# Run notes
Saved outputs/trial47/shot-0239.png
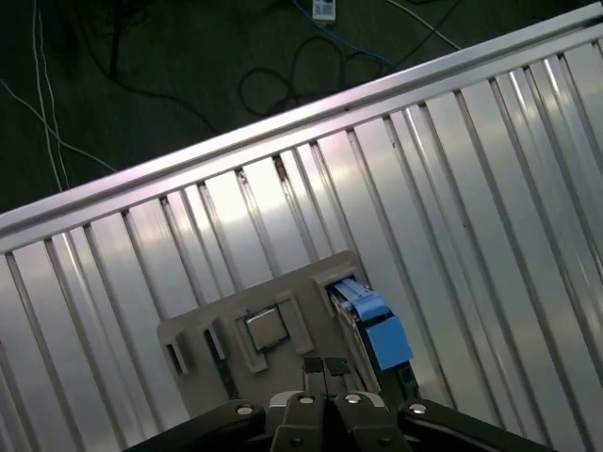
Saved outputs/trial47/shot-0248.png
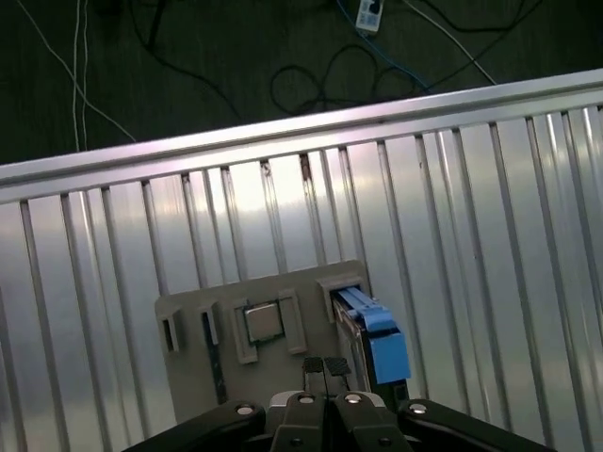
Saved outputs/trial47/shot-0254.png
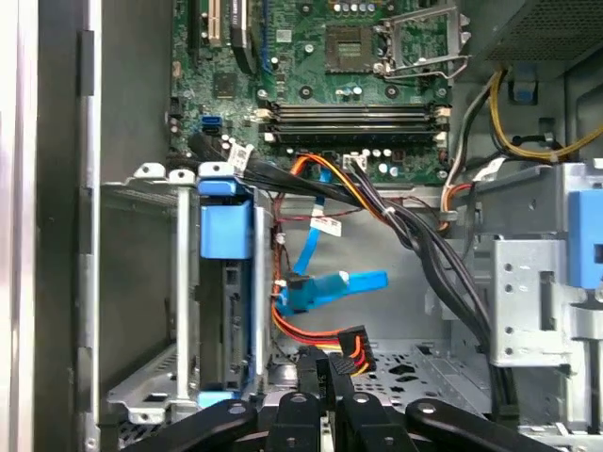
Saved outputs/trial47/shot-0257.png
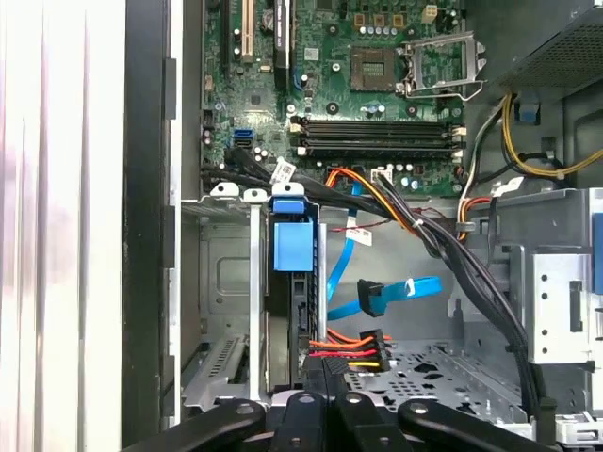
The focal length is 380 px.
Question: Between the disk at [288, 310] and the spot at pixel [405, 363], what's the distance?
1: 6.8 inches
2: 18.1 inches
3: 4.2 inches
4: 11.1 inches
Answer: 1

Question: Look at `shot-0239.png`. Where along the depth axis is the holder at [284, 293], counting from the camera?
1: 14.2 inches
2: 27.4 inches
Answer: 1

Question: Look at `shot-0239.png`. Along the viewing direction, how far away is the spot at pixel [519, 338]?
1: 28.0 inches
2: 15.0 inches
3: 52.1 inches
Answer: 2

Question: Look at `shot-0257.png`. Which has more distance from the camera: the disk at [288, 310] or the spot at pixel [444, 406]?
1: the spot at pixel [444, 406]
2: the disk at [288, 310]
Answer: 2

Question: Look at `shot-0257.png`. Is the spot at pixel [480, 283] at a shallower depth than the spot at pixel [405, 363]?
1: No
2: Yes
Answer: 2

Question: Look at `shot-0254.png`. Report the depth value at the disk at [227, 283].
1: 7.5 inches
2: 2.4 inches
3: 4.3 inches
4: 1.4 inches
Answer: 1

